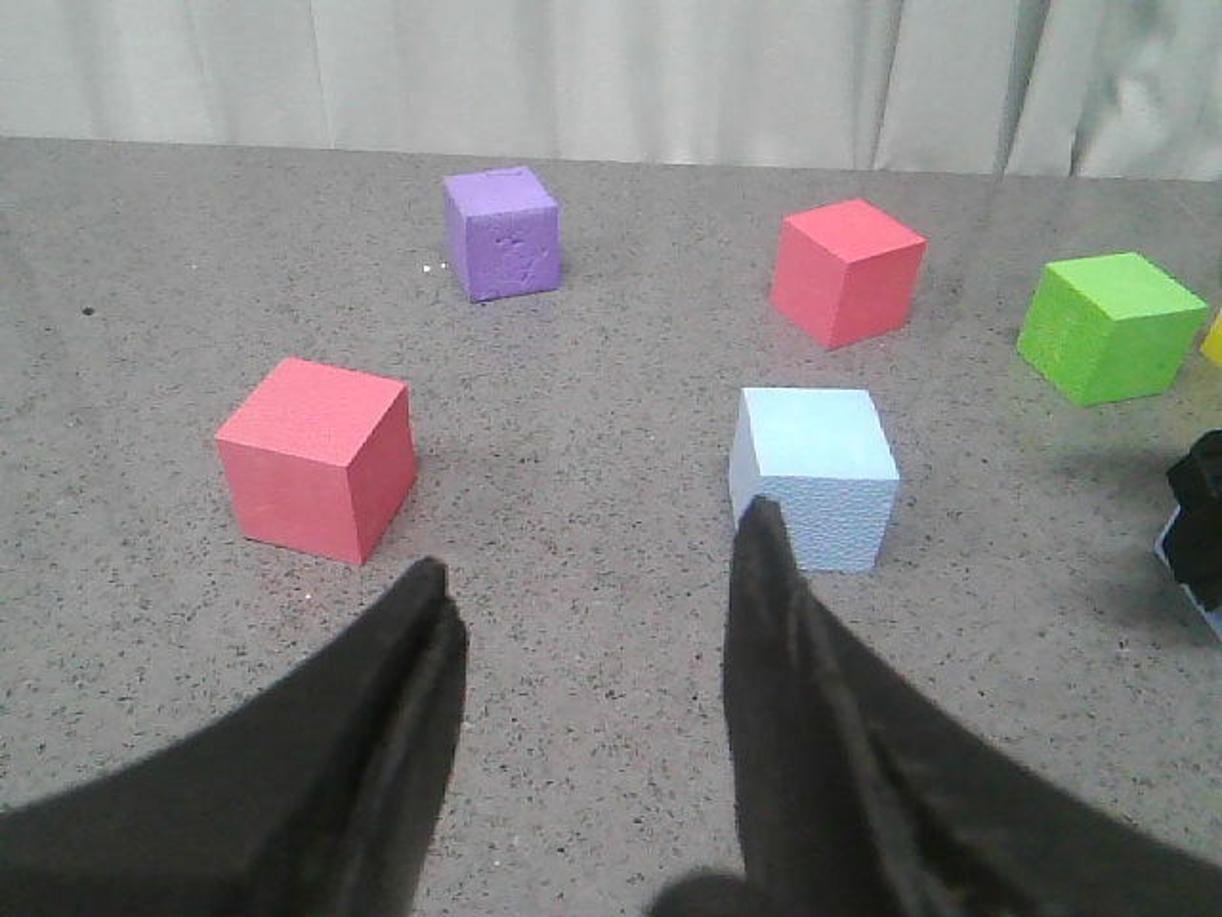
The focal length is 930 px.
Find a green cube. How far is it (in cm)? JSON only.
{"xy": [1110, 329], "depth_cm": 50.0}
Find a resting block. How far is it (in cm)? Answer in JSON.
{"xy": [846, 256], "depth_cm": 53.4}
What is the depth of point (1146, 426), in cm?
52.1
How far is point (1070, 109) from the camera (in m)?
0.74
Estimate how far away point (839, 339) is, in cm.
56.7
